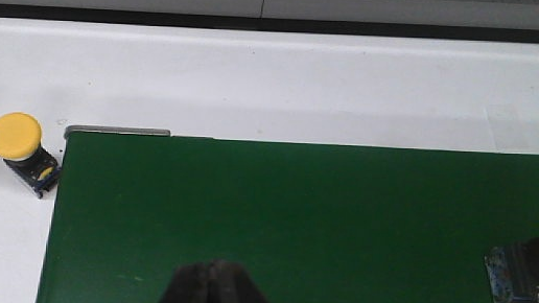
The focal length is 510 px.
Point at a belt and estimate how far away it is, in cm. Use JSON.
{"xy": [288, 246], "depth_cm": 34.7}
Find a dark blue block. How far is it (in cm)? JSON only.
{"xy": [513, 272], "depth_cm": 32.7}
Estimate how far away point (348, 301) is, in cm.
33.2
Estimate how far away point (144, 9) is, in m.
0.507
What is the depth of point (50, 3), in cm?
50.6
